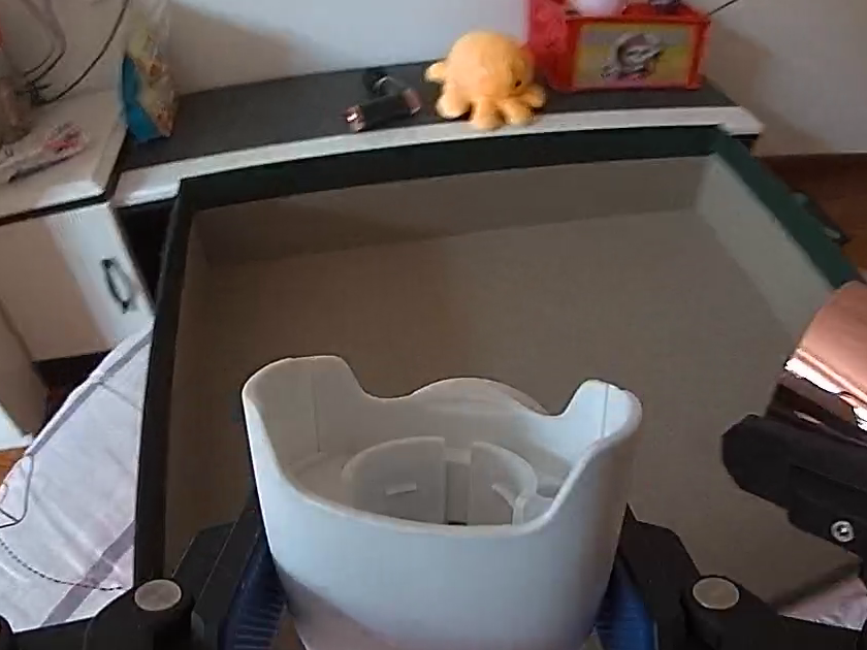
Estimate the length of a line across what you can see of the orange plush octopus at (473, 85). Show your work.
Real size ≈ 18.2 cm
Opposite edges: (434, 98), (534, 66)
Apparent size = √((534 − 434)² + (98 − 66)²) = 105 px
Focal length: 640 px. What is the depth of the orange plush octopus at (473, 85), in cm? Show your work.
Depth = focal length × real size ÷ apparent size = 640 × 18.2 ÷ 105 = 110.9 cm
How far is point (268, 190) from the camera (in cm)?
28.7
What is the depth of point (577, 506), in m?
0.07
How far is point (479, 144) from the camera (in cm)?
29.8
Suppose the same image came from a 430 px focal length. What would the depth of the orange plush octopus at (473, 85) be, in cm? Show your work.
Depth = focal length × real size ÷ apparent size = 430 × 18.2 ÷ 105 = 74.5 cm
